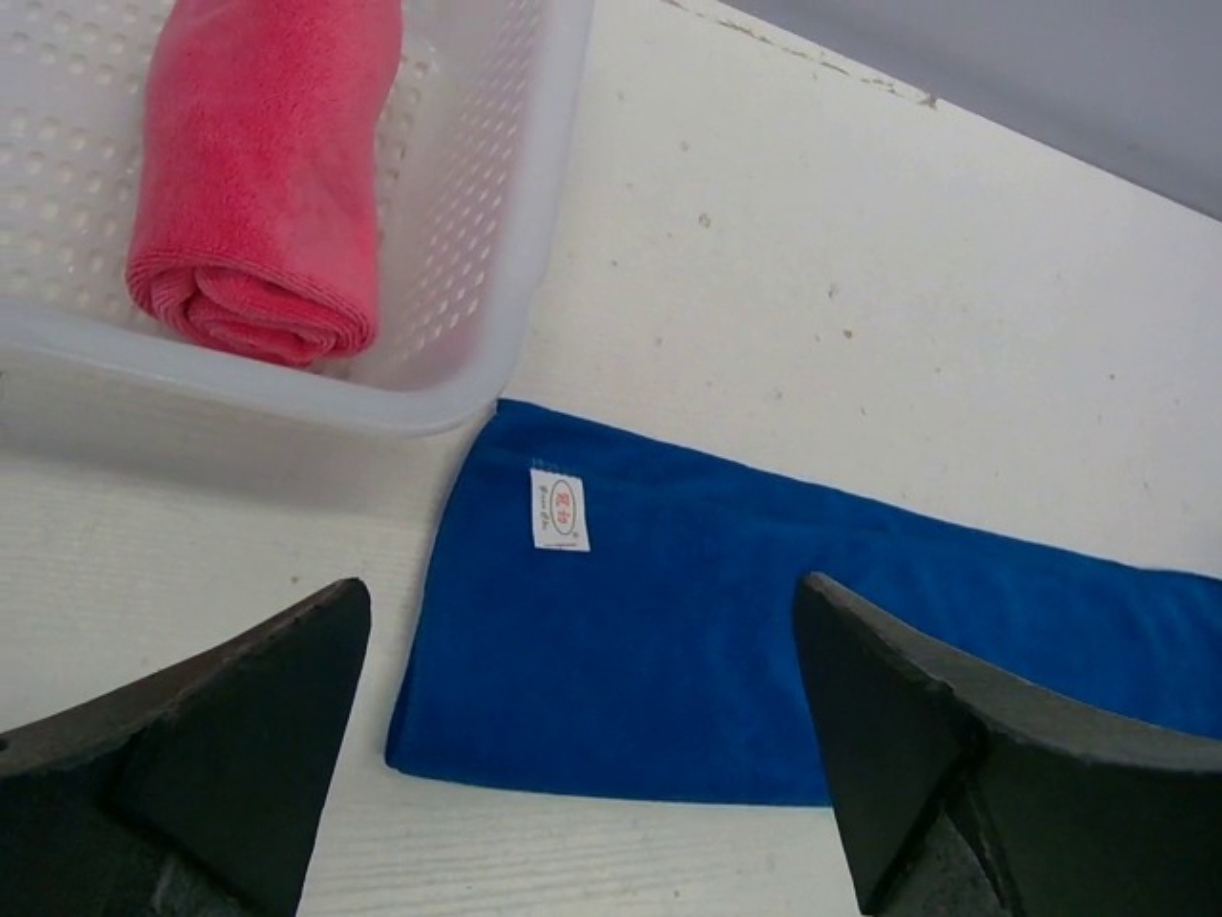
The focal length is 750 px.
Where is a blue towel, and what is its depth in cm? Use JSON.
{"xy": [625, 667], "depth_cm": 32.9}
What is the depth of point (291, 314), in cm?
24.5
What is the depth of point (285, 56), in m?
0.246
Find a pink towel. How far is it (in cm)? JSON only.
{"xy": [252, 256], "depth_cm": 22.7}
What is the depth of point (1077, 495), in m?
0.492
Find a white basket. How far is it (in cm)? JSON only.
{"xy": [478, 119], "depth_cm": 30.2}
